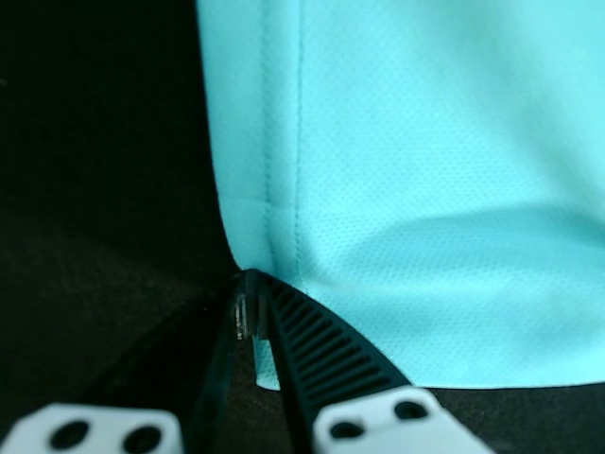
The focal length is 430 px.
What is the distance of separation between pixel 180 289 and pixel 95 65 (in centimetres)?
7.2

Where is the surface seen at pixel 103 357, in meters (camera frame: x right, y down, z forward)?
(-0.070, 0.046, 0.152)

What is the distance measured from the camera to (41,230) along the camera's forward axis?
13.8 cm

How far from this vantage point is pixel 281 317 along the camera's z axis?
0.356 feet

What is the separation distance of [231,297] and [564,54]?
0.398ft

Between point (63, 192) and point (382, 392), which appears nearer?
point (382, 392)

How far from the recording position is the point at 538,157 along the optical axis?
139 millimetres

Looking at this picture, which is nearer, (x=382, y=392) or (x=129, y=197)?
(x=382, y=392)

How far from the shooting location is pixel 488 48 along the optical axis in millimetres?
128

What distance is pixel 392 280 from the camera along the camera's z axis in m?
0.142

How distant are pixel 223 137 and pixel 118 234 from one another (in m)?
0.047

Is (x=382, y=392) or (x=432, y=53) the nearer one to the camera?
(x=382, y=392)

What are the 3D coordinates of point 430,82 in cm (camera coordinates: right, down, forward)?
(3.9, -4.4, 12.9)

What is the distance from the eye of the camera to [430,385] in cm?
15.3

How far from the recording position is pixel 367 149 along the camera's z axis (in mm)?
132

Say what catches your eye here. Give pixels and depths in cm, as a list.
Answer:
- teal shirt [424,189]: 13.8 cm

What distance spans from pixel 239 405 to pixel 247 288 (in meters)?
0.065

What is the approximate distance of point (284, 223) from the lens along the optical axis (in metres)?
0.135
